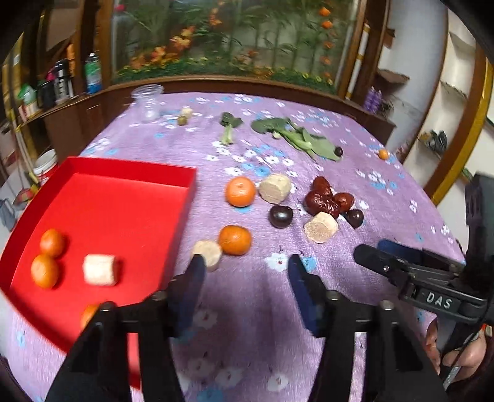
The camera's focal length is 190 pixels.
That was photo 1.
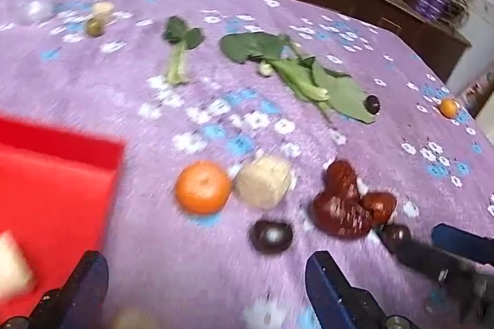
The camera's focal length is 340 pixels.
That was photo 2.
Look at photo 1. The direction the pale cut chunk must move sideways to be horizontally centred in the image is left.
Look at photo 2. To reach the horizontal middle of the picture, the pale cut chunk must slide right.
